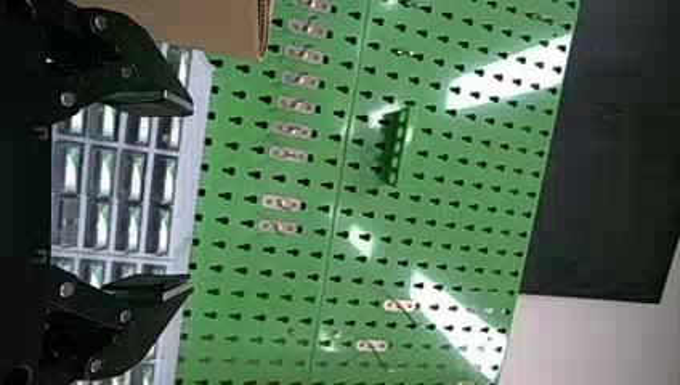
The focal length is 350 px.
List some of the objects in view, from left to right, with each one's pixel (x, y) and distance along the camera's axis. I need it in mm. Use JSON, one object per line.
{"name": "small metal bracket", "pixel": [273, 202], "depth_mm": 676}
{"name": "small metal bracket", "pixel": [283, 228], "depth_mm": 685}
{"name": "small metal bracket", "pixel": [287, 103], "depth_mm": 665}
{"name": "small metal bracket", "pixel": [291, 77], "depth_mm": 661}
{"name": "small metal bracket", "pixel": [291, 130], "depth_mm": 671}
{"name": "small metal bracket", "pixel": [292, 154], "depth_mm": 676}
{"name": "small metal bracket", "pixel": [308, 55], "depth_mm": 664}
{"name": "small metal bracket", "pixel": [310, 29], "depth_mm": 659}
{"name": "small metal bracket", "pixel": [363, 345], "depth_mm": 751}
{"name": "green perforated pegboard", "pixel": [368, 196], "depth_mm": 717}
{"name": "small metal bracket", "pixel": [390, 305], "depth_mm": 756}
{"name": "black panel", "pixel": [608, 225], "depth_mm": 976}

